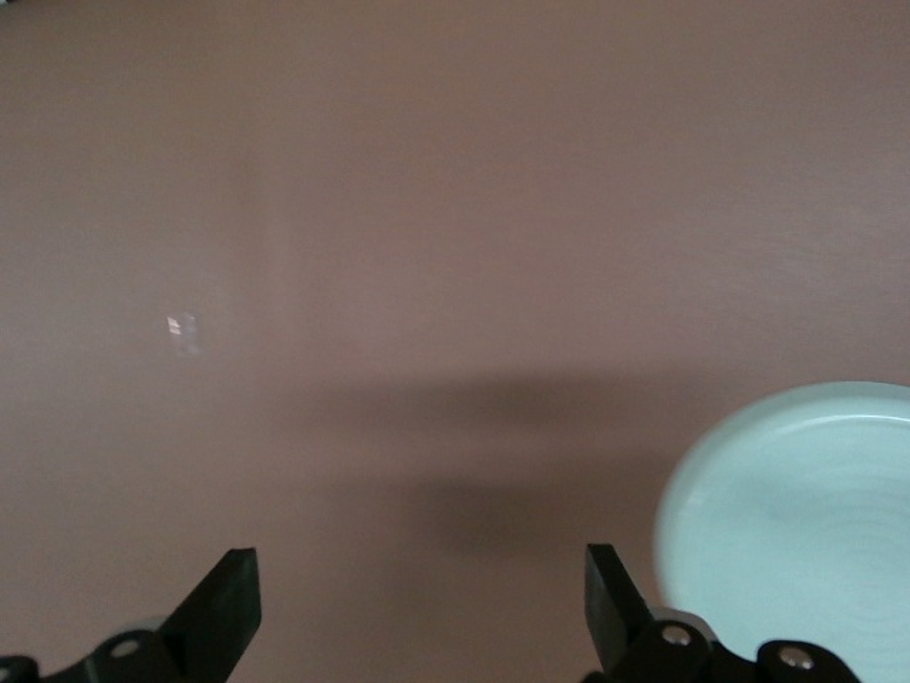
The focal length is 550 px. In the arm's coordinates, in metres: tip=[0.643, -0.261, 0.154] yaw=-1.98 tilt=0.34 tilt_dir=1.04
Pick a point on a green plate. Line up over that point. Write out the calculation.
Green plate: at (798, 525)
Going straight down, the gripper lands at: (536, 441)
Error right in the image ≈ 0.131 m
Error up in the image ≈ -0.035 m
Image right, in the arm's axes = (cos(yaw), sin(yaw)) = (cos(-1.98), sin(-1.98)) = (-0.398, -0.917)
Image up, in the arm's axes = (-sin(yaw), cos(yaw)) = (0.917, -0.398)
Move = error right × image right + error up × image up = 0.131 × (-0.398, -0.917) + (-0.035) × (0.917, -0.398) = (-0.084, -0.106) m
New position = tip + move = (0.643, -0.261) + (-0.084, -0.106) = (0.559, -0.367) m
Distance to move = √((-0.084)² + (-0.106)²) = 0.135 m
Lined up before moving (within 0.02 m)? 0.135 ≥ 0.02, so no
